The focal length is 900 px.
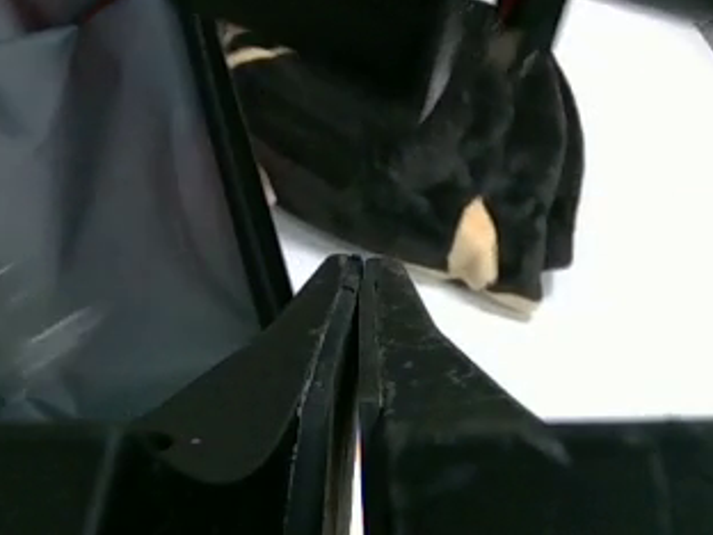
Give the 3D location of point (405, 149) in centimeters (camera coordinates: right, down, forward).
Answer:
(3.2, -7.6, 56.7)

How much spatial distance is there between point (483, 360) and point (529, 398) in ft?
0.12

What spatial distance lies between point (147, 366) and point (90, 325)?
44 mm

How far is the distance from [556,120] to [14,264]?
364 mm

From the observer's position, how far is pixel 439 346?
0.10 meters

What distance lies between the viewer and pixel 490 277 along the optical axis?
592 mm

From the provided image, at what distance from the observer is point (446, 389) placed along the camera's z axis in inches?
3.49

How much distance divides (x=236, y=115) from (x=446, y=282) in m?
0.21

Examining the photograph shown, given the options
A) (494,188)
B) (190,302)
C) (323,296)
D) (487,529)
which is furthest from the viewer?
(494,188)

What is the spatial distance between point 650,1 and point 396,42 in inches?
2.54

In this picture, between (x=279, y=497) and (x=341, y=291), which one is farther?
(x=341, y=291)

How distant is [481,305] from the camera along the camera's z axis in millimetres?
604

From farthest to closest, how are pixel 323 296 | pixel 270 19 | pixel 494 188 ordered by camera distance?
pixel 494 188, pixel 270 19, pixel 323 296

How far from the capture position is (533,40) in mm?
215

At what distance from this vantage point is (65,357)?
45.1cm

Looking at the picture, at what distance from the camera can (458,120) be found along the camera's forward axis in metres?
0.59

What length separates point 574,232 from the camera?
61.8 cm

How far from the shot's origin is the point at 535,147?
0.60 meters

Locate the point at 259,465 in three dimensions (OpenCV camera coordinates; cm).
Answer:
(-0.7, 1.4, 6.5)

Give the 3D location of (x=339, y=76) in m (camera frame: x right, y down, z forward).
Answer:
(-0.004, -0.047, 0.217)

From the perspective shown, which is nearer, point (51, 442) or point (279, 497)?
point (51, 442)

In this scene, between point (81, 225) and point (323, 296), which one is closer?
point (323, 296)

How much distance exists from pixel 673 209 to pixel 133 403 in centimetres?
49.8
